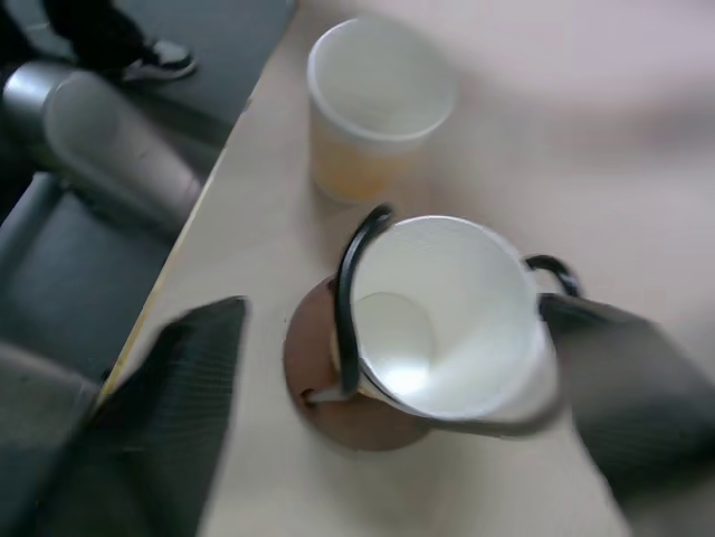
If you measured from the camera, would the spot at (216, 448) or the spot at (116, 109) be closer?
=> Of the spot at (216, 448) and the spot at (116, 109), the one in front from the camera's view is the spot at (216, 448).
If you measured from the camera, would the spot at (237, 178) or the spot at (325, 496) be closer?
=> Of the spot at (237, 178) and the spot at (325, 496), the one in front from the camera's view is the spot at (325, 496).
Estimate the distance from the camera to the spot at (302, 270).
=> In camera coordinates, the spot at (302, 270) has a depth of 26.8 cm.
What distance separates the spot at (416, 312) from the camera?
=> The distance from the camera to the spot at (416, 312) comes out to 26.3 cm.
the spot at (370, 454) further than 54 cm from cam
(Y/N)
=> N
